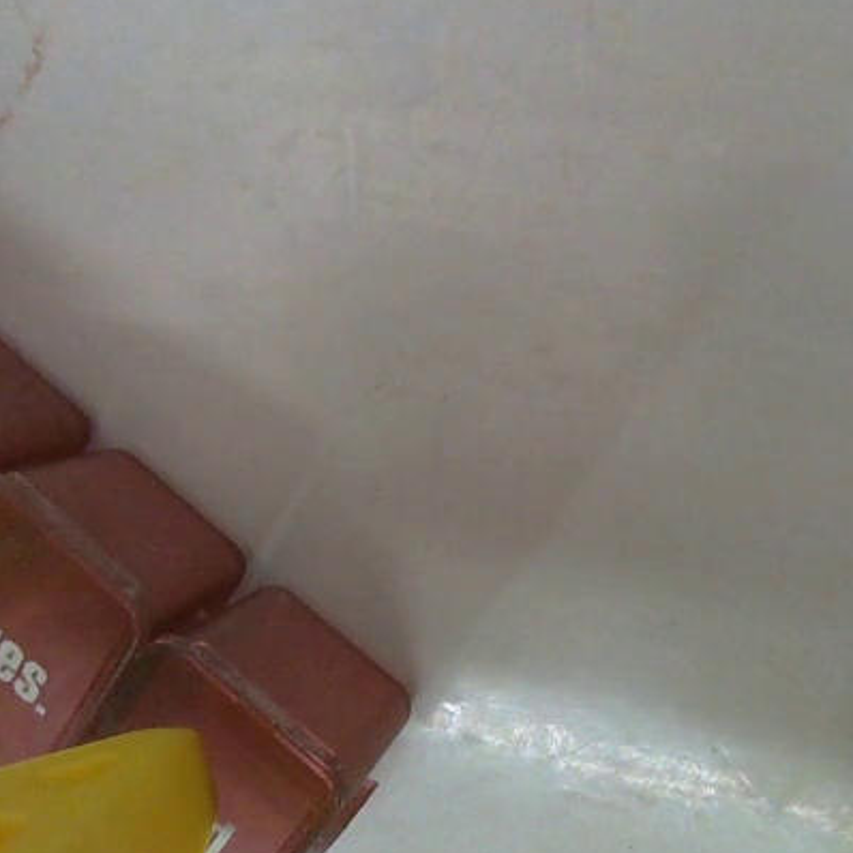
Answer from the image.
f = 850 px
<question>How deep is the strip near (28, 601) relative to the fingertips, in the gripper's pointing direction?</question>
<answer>8 mm.</answer>
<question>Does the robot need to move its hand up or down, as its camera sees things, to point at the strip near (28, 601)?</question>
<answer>Up.</answer>
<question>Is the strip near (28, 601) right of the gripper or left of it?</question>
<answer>Left.</answer>
